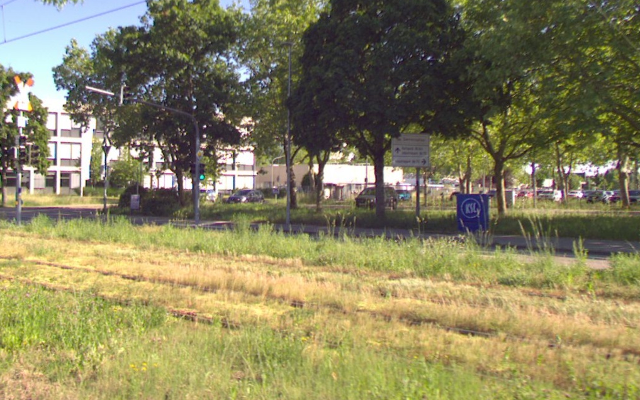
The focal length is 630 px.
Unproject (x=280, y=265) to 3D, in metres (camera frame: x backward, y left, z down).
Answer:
(-11.26, 0.72, 1.14)

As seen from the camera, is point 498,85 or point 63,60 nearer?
point 498,85

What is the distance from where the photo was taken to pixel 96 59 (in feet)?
142

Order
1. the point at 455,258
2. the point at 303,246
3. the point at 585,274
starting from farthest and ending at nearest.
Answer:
the point at 303,246
the point at 455,258
the point at 585,274

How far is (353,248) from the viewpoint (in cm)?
1274

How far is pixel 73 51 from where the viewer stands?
36.4 meters

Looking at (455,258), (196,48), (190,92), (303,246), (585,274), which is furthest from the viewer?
(190,92)

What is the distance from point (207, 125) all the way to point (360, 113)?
46.0 feet

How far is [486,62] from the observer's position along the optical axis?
2528cm

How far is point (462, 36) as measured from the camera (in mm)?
30317

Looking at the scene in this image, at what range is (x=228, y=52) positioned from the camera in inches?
1682

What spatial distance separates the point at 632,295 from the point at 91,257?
28.4ft

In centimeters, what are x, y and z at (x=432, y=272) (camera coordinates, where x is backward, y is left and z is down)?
(-1077, -178, 115)

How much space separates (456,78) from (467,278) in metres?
19.9

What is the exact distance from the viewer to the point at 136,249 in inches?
517

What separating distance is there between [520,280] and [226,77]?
101ft

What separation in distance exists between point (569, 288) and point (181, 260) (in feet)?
19.8

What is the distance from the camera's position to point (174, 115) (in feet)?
111

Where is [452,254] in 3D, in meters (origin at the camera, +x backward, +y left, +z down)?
(-11.88, -2.31, 0.94)

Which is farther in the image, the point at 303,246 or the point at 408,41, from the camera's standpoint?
the point at 408,41

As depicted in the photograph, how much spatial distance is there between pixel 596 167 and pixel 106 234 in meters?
73.1

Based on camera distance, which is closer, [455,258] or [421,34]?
[455,258]

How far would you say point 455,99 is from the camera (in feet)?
85.1
